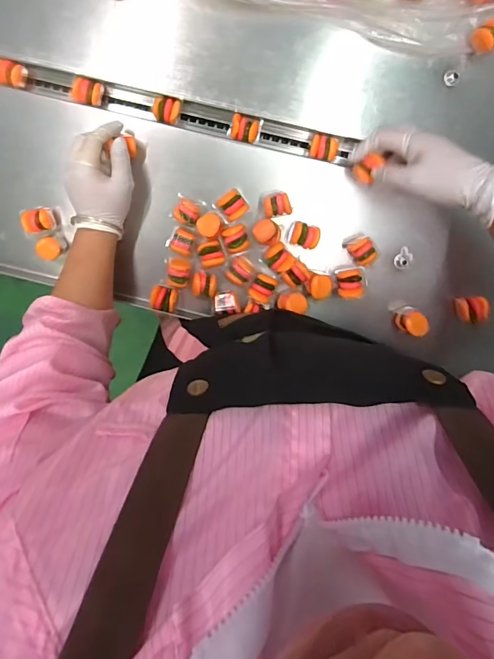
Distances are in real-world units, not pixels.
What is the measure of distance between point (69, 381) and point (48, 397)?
2.3 cm

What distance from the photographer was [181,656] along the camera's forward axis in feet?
0.653

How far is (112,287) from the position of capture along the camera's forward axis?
19.14 inches

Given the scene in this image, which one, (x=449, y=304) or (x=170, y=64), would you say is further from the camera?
(x=449, y=304)

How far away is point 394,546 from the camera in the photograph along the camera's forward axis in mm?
225

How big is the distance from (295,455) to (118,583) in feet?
0.393

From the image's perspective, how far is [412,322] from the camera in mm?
518

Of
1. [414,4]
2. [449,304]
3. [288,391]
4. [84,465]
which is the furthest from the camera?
[449,304]

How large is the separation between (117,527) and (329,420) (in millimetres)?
143

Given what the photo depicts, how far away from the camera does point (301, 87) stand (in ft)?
1.472

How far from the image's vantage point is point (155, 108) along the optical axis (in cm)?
44.7

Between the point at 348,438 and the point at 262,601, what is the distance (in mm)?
116

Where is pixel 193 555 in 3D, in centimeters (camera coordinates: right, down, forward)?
(-3.1, 11.3, 25.0)

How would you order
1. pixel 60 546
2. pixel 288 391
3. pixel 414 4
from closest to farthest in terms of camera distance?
pixel 60 546
pixel 288 391
pixel 414 4

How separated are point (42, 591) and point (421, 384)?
0.829 feet

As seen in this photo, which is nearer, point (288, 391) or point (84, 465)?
point (84, 465)

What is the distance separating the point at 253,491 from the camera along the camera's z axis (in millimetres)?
273

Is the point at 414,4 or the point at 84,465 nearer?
the point at 84,465

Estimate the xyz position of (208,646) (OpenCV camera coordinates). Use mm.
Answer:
(-18, 123, 202)

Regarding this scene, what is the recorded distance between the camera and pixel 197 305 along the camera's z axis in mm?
570

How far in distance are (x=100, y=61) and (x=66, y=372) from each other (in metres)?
0.372

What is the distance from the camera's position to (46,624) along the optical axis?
8.42 inches

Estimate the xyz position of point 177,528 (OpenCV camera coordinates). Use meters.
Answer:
(-0.039, 0.099, 0.246)
